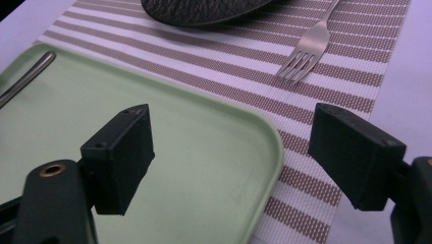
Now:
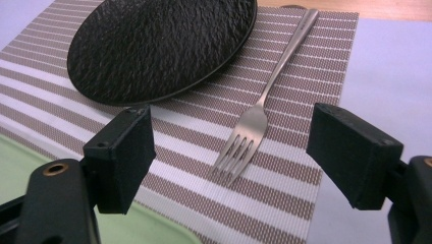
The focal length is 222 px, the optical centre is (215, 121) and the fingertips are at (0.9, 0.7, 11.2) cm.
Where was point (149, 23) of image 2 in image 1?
out of view
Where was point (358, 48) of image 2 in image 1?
out of view
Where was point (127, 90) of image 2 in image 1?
[196, 17]
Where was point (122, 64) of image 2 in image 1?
[189, 0]
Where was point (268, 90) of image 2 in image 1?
[328, 17]
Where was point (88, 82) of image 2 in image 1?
[160, 13]
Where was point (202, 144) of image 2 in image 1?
[265, 59]
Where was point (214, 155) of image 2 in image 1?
[276, 67]
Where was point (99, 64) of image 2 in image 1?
[167, 1]
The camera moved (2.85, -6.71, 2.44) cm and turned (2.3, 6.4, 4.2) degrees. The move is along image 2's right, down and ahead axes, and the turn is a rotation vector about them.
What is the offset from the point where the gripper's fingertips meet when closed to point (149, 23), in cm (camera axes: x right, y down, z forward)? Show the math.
Same point in image 1: out of view, so can't triangulate
Depth: about 26.0 cm
Right of the camera = (x - centre x) * depth / focal length = (149 - 215) * 26.0 / 222 = -7.7 cm
Down from the camera = (y - centre y) * depth / focal length = (23 - 121) * 26.0 / 222 = -11.5 cm
Offset = (right, down, depth) - fingertips = (-7.7, -11.5, 26.0) - (0.9, 0.7, 11.2) = (-8.6, -12.2, 14.8) cm
Between the fingers? no
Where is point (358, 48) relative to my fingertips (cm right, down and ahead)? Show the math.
Same point in image 1: out of view, so can't triangulate
Depth: about 18.8 cm
Right of the camera = (x - centre x) * depth / focal length = (358 - 215) * 18.8 / 222 = 12.1 cm
Down from the camera = (y - centre y) * depth / focal length = (48 - 121) * 18.8 / 222 = -6.2 cm
Offset = (right, down, depth) - fingertips = (12.1, -6.2, 18.8) - (0.9, 0.7, 11.2) = (11.2, -6.9, 7.6) cm
Between the fingers? no
